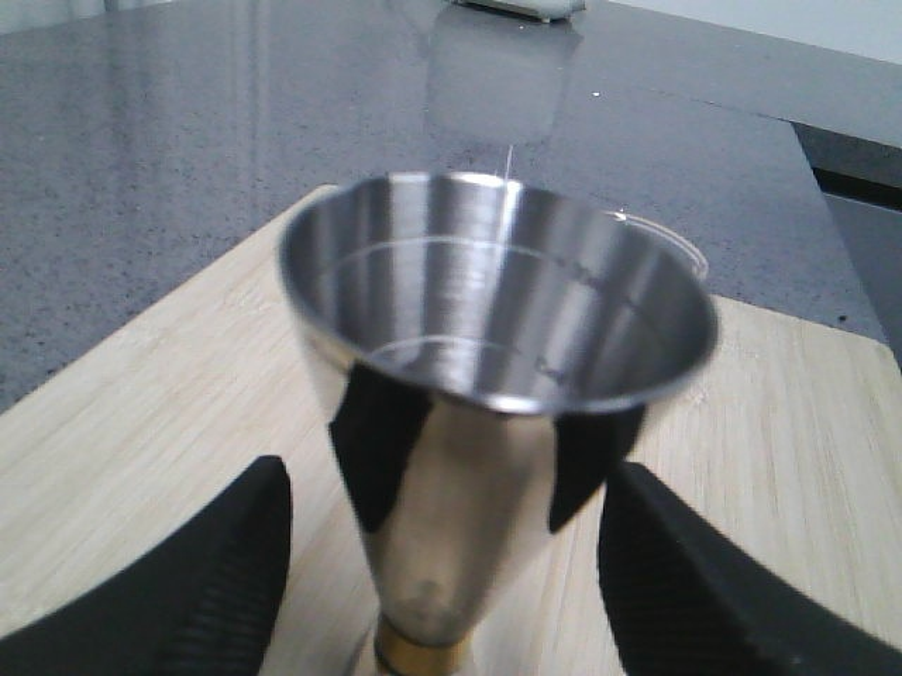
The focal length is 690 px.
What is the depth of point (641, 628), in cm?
9.6
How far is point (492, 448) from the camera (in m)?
0.061
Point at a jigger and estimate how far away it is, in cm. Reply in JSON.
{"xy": [499, 331], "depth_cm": 10.0}
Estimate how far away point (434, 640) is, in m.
0.098
